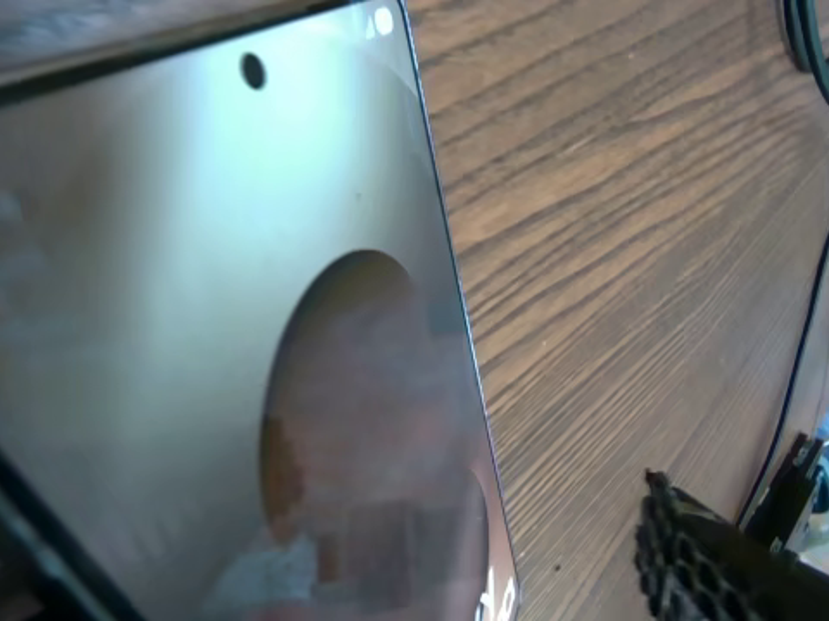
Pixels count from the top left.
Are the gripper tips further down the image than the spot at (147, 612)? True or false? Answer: false
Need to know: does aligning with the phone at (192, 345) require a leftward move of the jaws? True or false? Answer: true
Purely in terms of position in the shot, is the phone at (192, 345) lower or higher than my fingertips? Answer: higher
